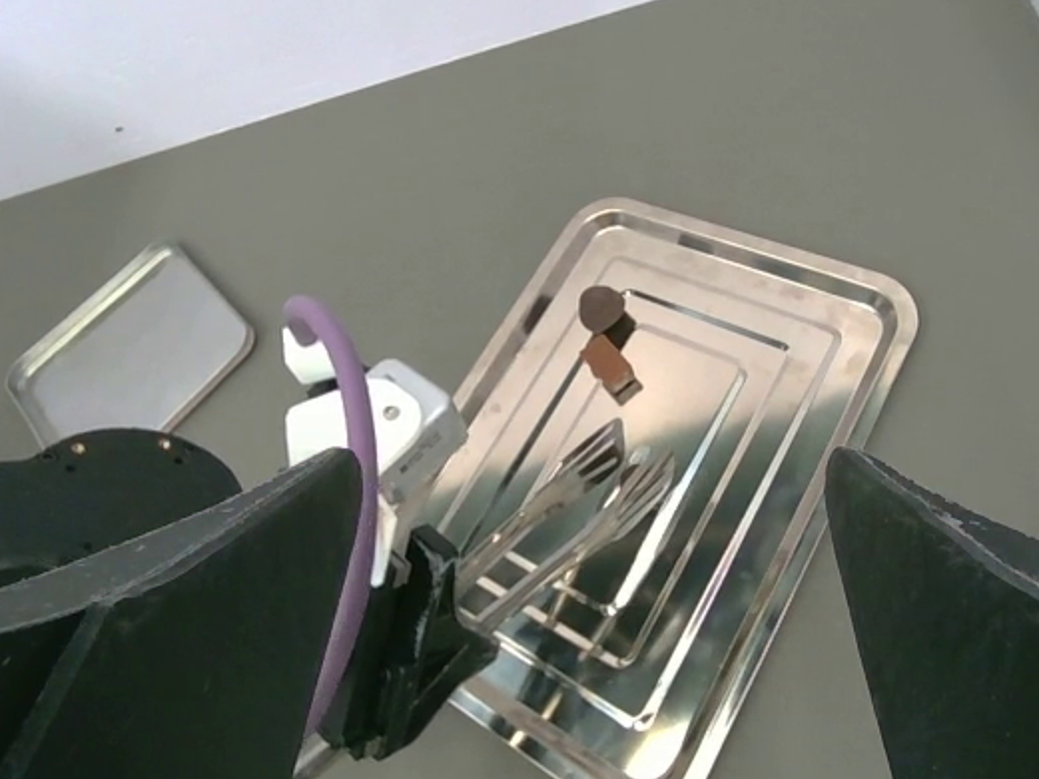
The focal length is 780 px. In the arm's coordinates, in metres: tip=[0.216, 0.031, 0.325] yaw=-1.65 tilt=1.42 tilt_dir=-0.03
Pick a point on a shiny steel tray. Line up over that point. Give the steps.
Shiny steel tray: pixel (766, 349)
Going straight down, the gripper lands at: (762, 694)
Gap right in the image ~ 0.024 m
Gap up in the image ~ 0.205 m
Image right, in the arm's axes = (cos(yaw), sin(yaw)) = (cos(-1.65), sin(-1.65)) = (-0.079, -0.997)
Image up, in the arm's axes = (-sin(yaw), cos(yaw)) = (0.997, -0.079)
Move = gap right * image right + gap up * image up = 0.024 * (-0.079, -0.997) + 0.205 * (0.997, -0.079) = (0.202, -0.040) m
Goal = tip + move = (0.216, 0.031) + (0.202, -0.040) = (0.418, -0.009) m
Length of the move = sqrt(0.202**2 + (-0.040)**2) = 0.206 m
Lined up to begin with (within 0.02 m)? 0.206 >= 0.02, so no
